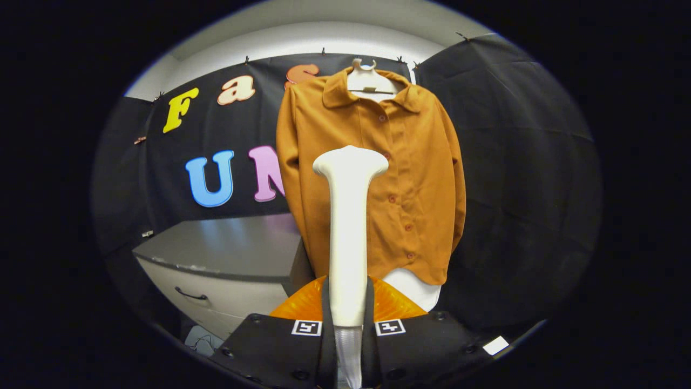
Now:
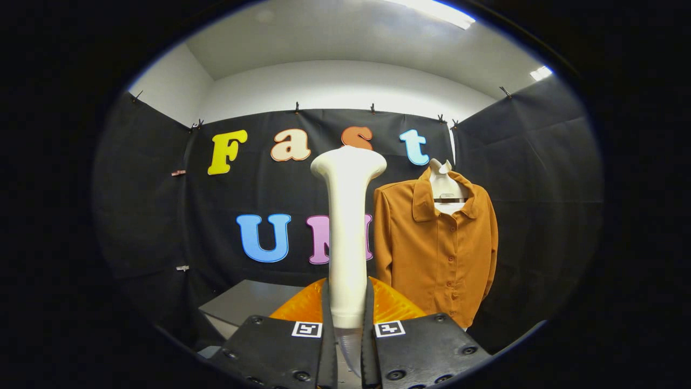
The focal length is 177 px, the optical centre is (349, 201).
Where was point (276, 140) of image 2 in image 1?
[223, 88]
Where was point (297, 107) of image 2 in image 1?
[246, 60]
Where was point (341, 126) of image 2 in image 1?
[288, 66]
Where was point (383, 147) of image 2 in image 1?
hidden
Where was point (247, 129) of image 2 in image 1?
[199, 86]
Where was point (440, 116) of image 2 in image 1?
[399, 58]
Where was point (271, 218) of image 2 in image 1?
[215, 157]
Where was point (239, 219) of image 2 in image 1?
[188, 165]
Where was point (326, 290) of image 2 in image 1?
on the gripper
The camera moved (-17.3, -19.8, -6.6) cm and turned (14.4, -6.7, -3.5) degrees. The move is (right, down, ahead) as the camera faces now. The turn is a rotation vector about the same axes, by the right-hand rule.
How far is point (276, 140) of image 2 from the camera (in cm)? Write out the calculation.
Same point in image 1: (223, 88)
Lens distortion: too large to triangulate
Depth by eye ≈ 90.6 cm
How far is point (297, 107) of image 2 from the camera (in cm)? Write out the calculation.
Same point in image 1: (246, 60)
Lens distortion: too large to triangulate
Depth by eye ≈ 95.4 cm
